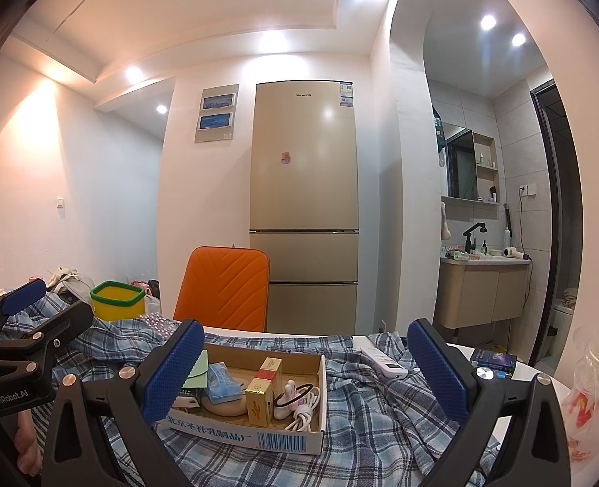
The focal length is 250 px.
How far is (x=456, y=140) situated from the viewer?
1493 mm

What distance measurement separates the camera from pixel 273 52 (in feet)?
5.18

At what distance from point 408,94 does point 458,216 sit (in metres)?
0.98

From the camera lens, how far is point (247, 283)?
716 millimetres

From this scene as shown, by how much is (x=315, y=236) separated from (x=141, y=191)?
295.6 centimetres

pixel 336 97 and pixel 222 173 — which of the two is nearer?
pixel 336 97

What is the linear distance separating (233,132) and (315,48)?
38.83 inches

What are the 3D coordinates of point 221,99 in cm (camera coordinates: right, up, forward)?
(-62.6, 114.3, 163.0)

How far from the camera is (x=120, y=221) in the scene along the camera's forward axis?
2.53 meters

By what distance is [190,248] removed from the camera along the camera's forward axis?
1.71m

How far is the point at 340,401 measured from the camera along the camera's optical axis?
0.29 m

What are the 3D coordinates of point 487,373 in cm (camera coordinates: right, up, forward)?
(6.4, -4.4, 5.6)

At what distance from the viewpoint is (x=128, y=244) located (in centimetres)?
269.0

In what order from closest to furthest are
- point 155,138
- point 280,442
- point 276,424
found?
point 280,442 < point 276,424 < point 155,138

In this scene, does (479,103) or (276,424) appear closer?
(276,424)

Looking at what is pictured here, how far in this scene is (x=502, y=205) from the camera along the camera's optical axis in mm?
1524

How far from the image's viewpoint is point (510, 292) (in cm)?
114.3

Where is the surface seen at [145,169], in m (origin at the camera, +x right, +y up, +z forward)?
(-2.199, 1.056, 2.880)

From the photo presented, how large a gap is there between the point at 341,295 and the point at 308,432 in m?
0.99

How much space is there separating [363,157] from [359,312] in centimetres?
110.5

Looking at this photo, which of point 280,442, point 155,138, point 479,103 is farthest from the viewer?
point 155,138

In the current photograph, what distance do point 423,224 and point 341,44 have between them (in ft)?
5.04
